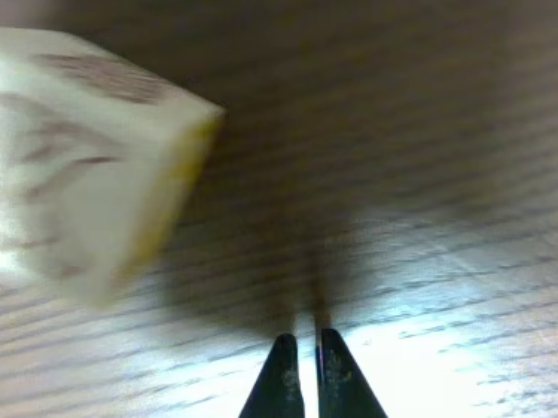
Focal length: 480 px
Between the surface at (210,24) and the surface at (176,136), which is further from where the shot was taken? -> surface at (210,24)
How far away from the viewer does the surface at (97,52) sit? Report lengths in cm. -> 8.2
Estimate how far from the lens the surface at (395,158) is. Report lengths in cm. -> 8.9
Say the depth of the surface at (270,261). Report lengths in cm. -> 9.7
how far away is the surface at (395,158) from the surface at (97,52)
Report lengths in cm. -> 5.5
